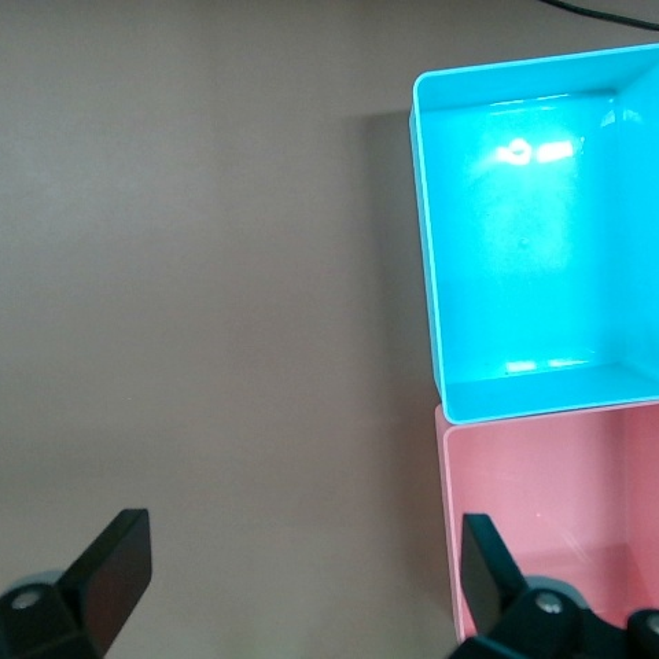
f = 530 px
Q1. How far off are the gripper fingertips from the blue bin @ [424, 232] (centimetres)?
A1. 40.3 cm

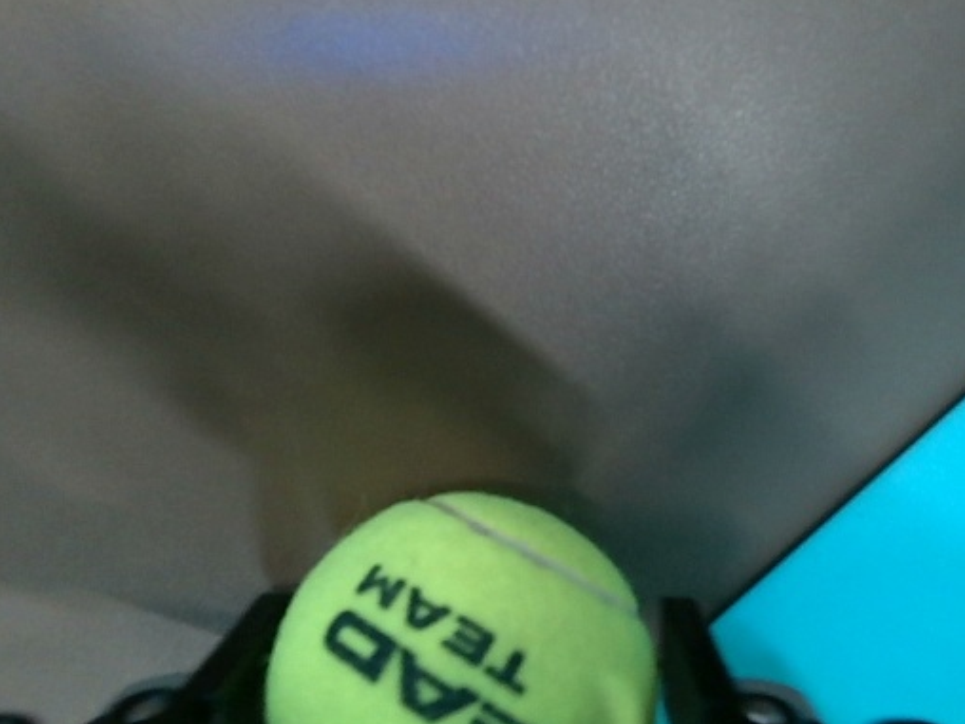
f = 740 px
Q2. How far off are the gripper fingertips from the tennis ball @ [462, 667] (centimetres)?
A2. 5.1 cm

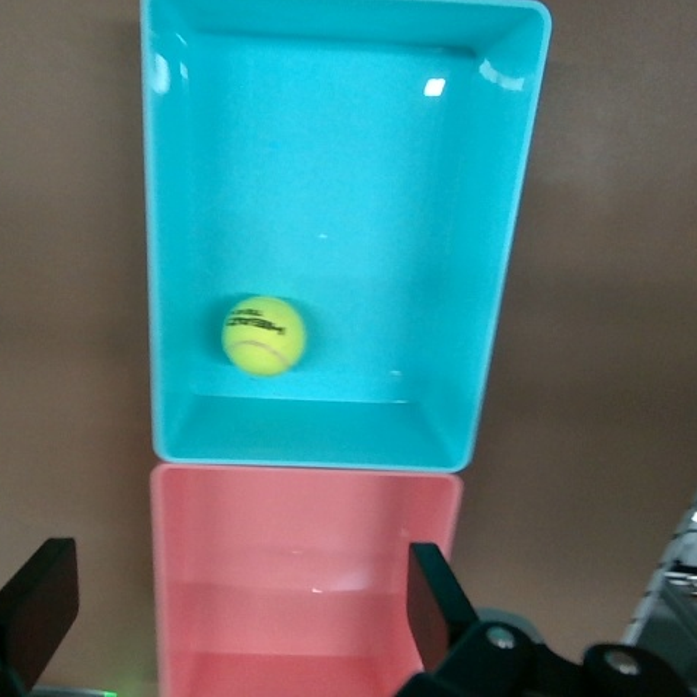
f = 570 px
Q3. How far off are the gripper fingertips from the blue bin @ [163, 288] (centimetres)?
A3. 24.3 cm

